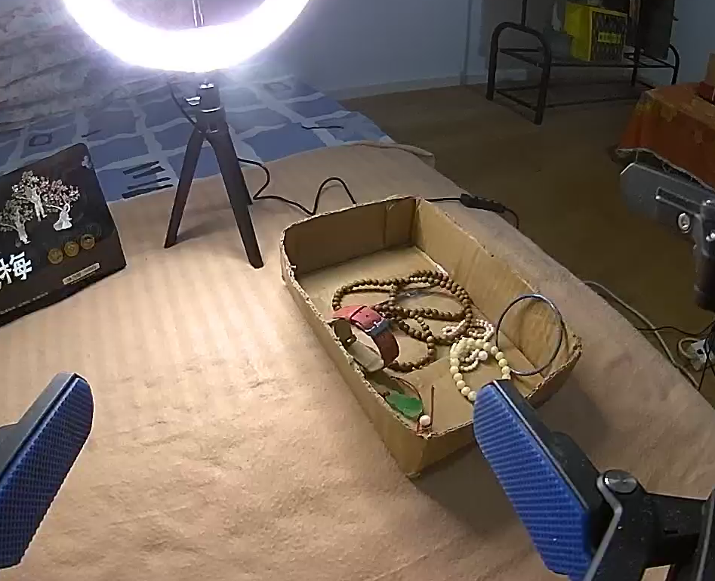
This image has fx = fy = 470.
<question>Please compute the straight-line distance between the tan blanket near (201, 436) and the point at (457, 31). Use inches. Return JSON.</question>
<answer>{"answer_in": 87.3}</answer>
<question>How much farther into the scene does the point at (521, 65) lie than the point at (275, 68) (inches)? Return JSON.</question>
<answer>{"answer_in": 41.3}</answer>
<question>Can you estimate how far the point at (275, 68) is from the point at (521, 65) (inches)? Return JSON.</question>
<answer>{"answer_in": 66.0}</answer>
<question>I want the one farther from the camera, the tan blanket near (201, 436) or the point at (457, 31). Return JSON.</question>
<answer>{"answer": "point at (457, 31)"}</answer>
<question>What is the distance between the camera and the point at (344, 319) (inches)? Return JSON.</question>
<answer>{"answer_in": 15.1}</answer>
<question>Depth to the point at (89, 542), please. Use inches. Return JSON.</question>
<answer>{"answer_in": 10.2}</answer>
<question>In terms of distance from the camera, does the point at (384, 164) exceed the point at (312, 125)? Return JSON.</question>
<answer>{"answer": false}</answer>
